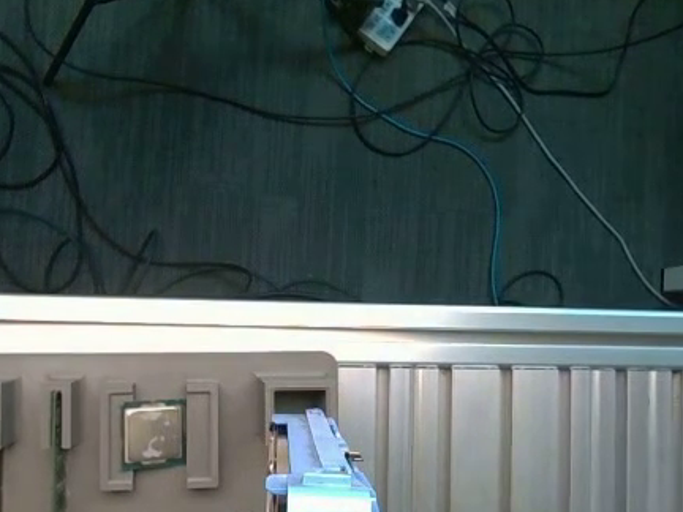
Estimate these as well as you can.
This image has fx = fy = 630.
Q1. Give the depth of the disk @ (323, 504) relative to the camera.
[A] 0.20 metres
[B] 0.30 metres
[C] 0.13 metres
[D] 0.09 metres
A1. [C]

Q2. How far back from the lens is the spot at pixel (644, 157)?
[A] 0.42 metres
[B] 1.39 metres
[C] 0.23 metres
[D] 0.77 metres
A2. [B]

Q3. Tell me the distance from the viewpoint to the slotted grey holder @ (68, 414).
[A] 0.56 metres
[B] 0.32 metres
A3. [B]

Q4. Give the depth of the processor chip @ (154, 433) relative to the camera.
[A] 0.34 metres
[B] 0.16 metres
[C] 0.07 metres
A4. [A]

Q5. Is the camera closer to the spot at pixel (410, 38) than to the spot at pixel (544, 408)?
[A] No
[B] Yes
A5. [A]

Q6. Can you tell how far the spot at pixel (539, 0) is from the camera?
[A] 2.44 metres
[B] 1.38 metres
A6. [B]

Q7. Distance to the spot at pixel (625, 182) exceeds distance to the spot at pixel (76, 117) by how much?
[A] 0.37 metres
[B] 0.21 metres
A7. [B]

